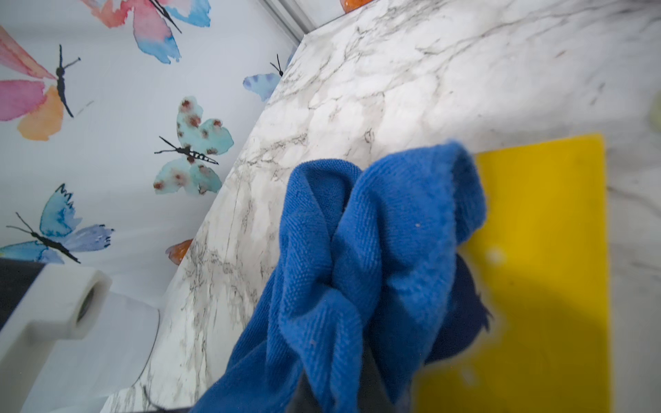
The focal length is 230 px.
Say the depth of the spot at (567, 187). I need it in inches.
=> Depth: 2.8 in.
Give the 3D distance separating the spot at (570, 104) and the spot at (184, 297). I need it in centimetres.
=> I get 38.2 cm.
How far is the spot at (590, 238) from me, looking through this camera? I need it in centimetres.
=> It's about 6.5 cm away.
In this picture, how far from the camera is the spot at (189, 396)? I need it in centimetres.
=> I'd estimate 20.4 cm.
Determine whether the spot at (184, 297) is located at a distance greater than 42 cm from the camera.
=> Nope
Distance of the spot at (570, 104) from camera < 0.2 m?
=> Yep
